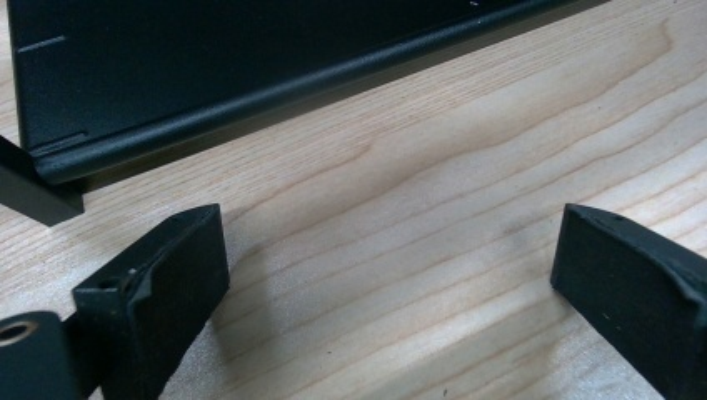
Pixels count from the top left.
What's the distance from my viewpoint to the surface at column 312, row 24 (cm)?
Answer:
~20.0 centimeters
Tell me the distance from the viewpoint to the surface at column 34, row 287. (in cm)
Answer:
~16.6 centimeters
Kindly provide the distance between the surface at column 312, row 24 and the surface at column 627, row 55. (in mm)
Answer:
~188 millimeters
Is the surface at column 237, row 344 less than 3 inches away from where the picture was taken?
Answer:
no
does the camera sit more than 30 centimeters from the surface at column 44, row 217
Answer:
no
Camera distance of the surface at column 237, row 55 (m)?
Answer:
~0.192 meters
